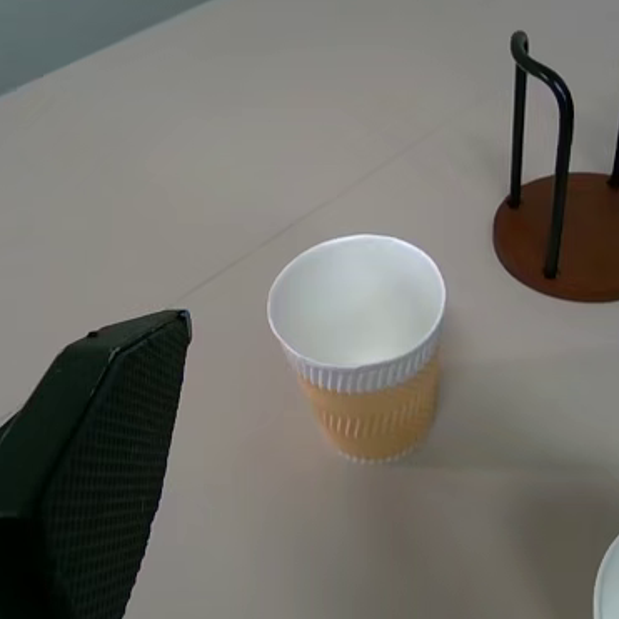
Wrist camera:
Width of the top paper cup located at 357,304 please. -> 7.0 cm
